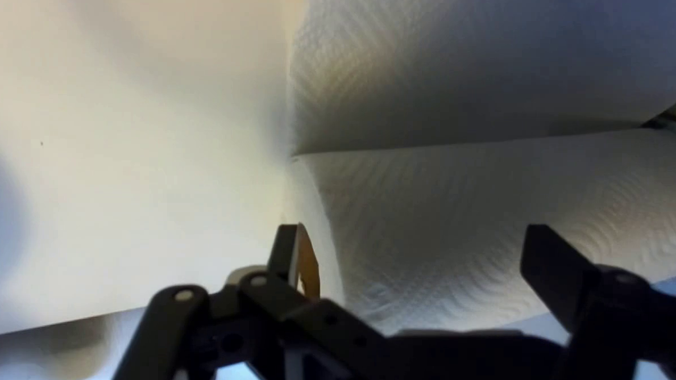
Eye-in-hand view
Which sits further from the lens, pixel x=641, y=266 or pixel x=335, y=205? Answer: Pixel x=641, y=266.
Which one is closer to the lens, pixel x=164, y=298 or pixel x=142, y=184, in this image? Answer: Pixel x=164, y=298.
Is pixel x=634, y=239 farther from the camera than pixel x=249, y=42? True or false? Answer: True.
How far from the camera would you say pixel x=323, y=42 is? Give it in inches. Answer: About 8 inches.
how far between pixel x=634, y=239 and pixel x=335, y=205
Give it in inches. Answer: About 7 inches.
How far are pixel x=142, y=184 and pixel x=249, y=42 from each other? Give it in inches. Answer: About 4 inches.
What is the true 3D distance from pixel x=641, y=266 to pixel x=164, y=298? Give it in inches. Answer: About 10 inches.
